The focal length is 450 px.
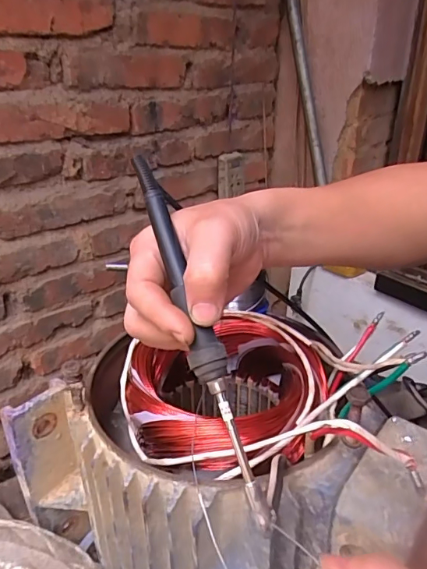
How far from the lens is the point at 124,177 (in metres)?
0.781

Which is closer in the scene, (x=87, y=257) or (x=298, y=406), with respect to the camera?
(x=298, y=406)

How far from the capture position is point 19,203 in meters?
0.681

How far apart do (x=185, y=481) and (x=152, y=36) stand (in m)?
0.686

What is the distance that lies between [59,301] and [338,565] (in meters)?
0.671

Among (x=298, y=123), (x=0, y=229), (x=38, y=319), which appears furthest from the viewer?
(x=298, y=123)

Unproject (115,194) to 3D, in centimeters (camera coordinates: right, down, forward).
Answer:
(-17.1, -15.7, 78.2)

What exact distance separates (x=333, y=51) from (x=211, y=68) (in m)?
0.234

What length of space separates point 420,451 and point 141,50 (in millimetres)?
690

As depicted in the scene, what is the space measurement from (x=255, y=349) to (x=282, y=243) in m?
0.134

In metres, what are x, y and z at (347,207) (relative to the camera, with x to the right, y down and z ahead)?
(0.105, -0.060, 0.352)

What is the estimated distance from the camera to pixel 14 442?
0.376 meters

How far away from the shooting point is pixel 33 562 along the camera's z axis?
37.1cm

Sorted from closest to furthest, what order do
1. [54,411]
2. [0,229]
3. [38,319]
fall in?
[54,411] < [0,229] < [38,319]

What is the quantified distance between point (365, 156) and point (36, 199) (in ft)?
2.210

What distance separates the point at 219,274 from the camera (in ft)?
0.812

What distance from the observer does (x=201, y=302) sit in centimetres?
25.1

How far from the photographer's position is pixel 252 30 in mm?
845

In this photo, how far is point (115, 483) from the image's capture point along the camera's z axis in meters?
0.313

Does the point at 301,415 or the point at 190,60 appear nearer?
the point at 301,415

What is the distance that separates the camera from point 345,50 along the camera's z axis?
0.825 metres

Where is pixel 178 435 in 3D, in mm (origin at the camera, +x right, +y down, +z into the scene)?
(-25, 106, 315)
